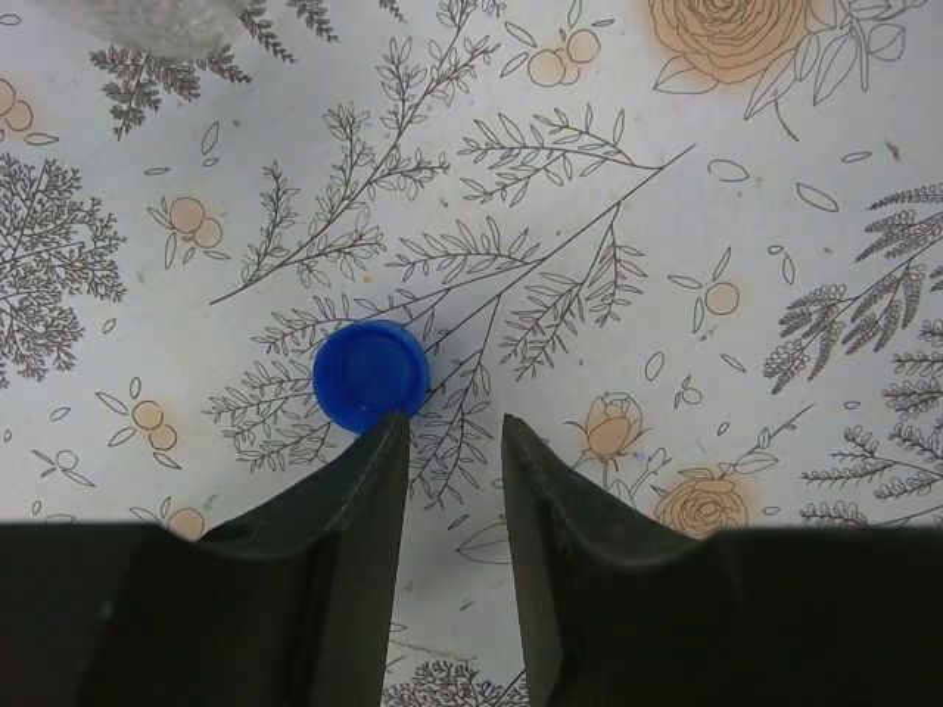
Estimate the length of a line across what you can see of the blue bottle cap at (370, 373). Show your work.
Real span ≈ 3.1 cm
Endpoints: (314, 392), (425, 355)
Apparent span = √((425 − 314)² + (392 − 355)²) = 117 px
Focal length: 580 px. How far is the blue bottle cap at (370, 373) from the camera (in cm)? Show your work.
Distance from the camera = focal length × real span ÷ apparent span = 580 × 3.1 ÷ 117 = 15.4 cm
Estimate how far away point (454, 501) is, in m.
0.17
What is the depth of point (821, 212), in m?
0.15
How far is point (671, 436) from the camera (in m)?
0.17
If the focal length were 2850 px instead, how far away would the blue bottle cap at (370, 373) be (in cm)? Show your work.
Distance from the camera = focal length × real span ÷ apparent span = 2850 × 3.1 ÷ 117 = 75.5 cm
